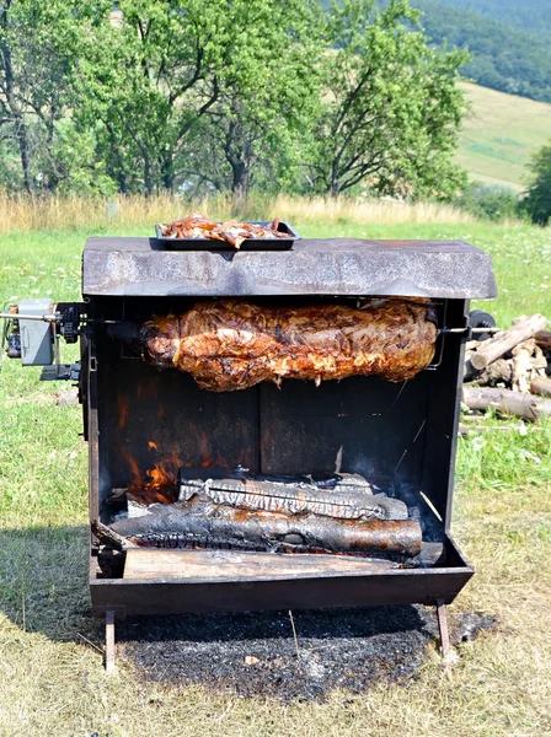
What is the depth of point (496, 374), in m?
7.492
